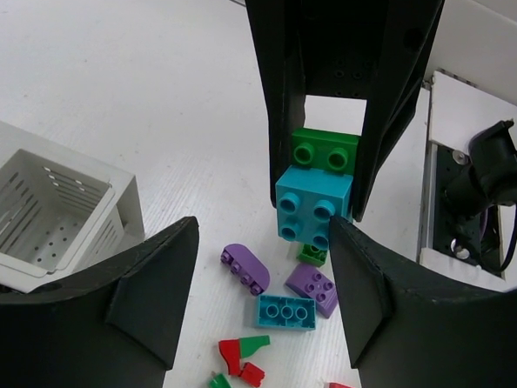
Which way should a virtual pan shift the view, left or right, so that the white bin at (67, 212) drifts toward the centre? Left
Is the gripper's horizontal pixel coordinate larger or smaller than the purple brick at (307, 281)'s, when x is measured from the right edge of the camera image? Larger
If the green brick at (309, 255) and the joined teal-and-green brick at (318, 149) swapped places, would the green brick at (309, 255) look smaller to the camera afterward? No
